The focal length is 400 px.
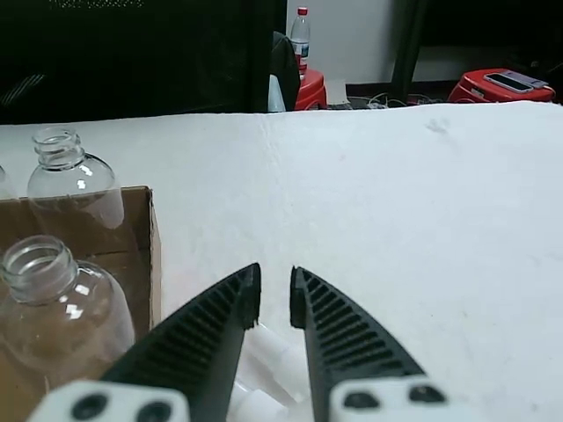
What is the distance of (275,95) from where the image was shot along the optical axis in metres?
0.817

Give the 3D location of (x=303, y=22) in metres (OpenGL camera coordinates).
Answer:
(0.043, 0.638, -1.342)

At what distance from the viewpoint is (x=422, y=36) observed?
201.6 cm

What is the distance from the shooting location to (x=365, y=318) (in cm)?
10.5

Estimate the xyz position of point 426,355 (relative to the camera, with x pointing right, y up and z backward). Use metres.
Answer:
(0.082, -0.087, -0.242)

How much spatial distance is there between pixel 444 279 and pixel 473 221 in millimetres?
79

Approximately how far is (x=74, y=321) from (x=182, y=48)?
0.506 m

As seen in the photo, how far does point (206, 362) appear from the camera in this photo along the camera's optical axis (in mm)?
90

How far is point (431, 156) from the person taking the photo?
41.9cm

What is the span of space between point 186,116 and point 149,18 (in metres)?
0.165

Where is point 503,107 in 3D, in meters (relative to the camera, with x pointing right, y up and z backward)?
(0.274, 0.134, -0.513)

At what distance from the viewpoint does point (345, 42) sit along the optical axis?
2092mm

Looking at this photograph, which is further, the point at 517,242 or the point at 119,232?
the point at 517,242

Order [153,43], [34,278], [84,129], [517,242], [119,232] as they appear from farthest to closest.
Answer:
[153,43], [84,129], [517,242], [119,232], [34,278]

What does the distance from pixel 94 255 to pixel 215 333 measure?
0.199 m

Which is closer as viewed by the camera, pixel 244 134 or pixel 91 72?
pixel 244 134

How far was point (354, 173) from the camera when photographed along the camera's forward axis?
15.30 inches

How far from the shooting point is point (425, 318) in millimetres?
262

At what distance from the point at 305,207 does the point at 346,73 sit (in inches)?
80.63

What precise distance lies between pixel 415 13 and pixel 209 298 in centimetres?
210.9

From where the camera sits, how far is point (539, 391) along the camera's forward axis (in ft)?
0.741

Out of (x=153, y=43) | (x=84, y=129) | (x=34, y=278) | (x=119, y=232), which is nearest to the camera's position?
(x=34, y=278)
